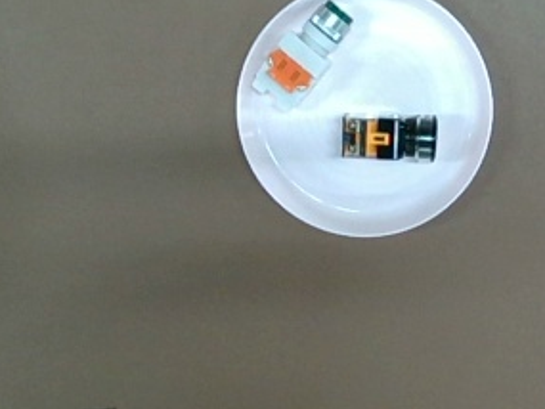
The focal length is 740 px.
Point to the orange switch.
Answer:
(289, 71)

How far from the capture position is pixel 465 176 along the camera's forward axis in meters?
0.521

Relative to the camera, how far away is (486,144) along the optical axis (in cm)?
51.3

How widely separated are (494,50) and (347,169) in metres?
0.138

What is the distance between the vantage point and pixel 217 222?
0.579m

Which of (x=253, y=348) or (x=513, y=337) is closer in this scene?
(x=513, y=337)

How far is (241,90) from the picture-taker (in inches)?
21.20

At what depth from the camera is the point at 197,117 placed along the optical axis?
22.28 inches

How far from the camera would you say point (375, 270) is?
1.844 ft

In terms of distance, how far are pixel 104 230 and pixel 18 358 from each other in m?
0.130

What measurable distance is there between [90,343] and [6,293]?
0.252ft

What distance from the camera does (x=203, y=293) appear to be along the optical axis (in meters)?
0.592

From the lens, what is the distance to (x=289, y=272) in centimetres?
57.6

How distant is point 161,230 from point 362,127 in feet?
0.587

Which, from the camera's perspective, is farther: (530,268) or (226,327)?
(226,327)

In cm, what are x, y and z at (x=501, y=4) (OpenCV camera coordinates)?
(16.3, -14.3, 50.5)

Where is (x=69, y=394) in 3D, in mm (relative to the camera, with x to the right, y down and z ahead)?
(-158, 151, 631)

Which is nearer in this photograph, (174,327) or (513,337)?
(513,337)
